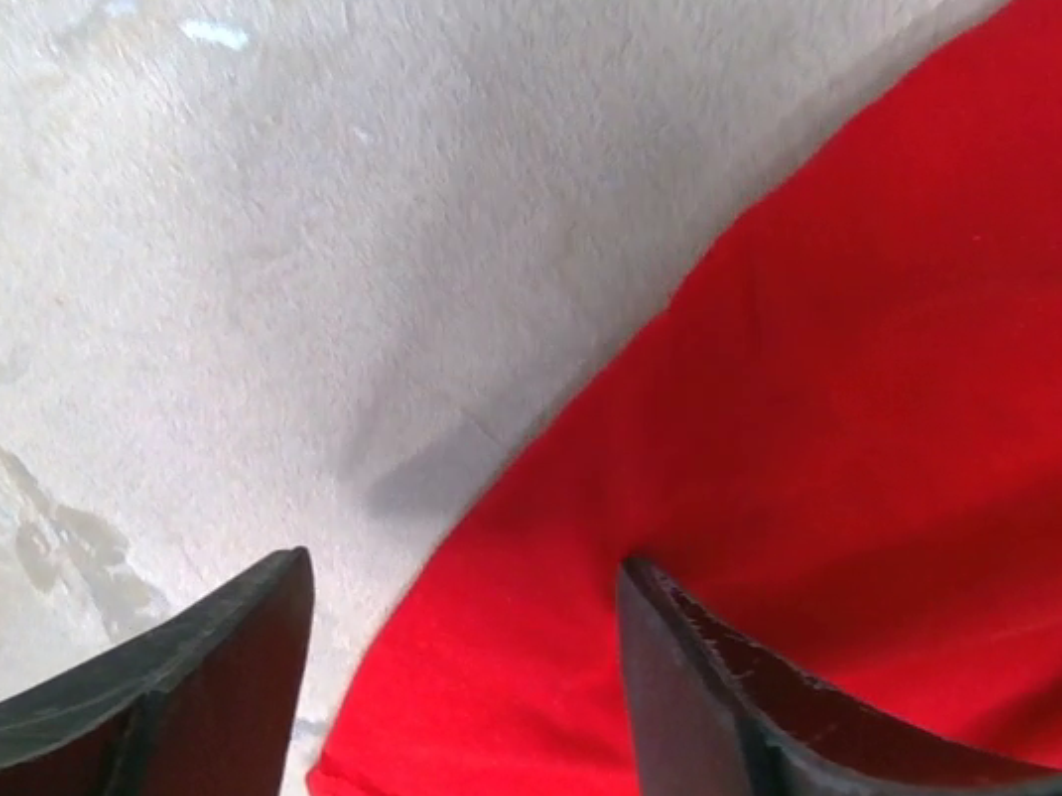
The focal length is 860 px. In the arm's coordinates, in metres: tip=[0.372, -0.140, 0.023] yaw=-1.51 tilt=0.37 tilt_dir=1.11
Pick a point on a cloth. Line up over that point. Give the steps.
Cloth: at (955, 433)
Where the gripper would land: (480, 537)
Gap right in the image ≈ 0.067 m
Gap up in the image ≈ 0.041 m
Image right, in the arm's axes = (cos(yaw), sin(yaw)) = (cos(-1.51), sin(-1.51)) = (0.061, -0.998)
Image up, in the arm's axes = (-sin(yaw), cos(yaw)) = (0.998, 0.061)
Move = gap right × image right + gap up × image up = 0.067 × (0.061, -0.998) + 0.041 × (0.998, 0.061) = (0.045, -0.064) m
New position = tip + move = (0.372, -0.140) + (0.045, -0.064) = (0.417, -0.204) m
Length of the move = √(0.045² + (-0.064)²) = 0.078 m
Lined up before the move (within 0.02 m)? 0.078 ≥ 0.02, so no
